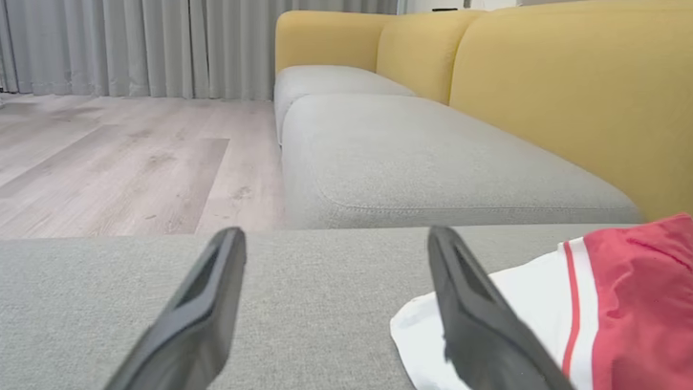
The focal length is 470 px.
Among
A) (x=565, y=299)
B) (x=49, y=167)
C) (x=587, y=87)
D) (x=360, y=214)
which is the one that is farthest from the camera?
(x=49, y=167)

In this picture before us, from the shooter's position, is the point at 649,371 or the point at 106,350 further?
the point at 106,350

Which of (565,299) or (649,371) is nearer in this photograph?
(649,371)

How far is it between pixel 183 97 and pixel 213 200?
2253 mm

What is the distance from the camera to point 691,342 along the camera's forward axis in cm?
22.9

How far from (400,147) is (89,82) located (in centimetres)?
329.6

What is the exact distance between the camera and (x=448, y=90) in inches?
70.11

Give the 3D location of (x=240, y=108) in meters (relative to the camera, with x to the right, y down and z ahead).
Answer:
(-0.741, -0.604, 3.258)

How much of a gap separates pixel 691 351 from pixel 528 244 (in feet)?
0.825

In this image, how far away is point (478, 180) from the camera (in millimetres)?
773

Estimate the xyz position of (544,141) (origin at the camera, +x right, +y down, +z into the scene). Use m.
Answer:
(0.473, -0.127, 1.133)

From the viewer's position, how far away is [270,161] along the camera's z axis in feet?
6.710

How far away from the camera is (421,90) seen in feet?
6.603

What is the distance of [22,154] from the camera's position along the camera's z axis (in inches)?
76.19

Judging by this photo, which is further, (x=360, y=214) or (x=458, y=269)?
(x=360, y=214)

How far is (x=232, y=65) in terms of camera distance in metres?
3.547

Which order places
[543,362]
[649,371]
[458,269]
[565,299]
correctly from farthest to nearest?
[565,299] → [649,371] → [458,269] → [543,362]

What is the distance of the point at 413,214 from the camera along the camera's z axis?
0.699 m

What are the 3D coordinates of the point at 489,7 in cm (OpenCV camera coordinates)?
(63.6, -83.6, 210.3)

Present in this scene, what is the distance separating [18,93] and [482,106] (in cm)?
340.1

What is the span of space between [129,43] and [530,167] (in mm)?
3336

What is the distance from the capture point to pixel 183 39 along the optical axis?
3.426 metres

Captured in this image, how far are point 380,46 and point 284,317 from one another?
8.601 feet
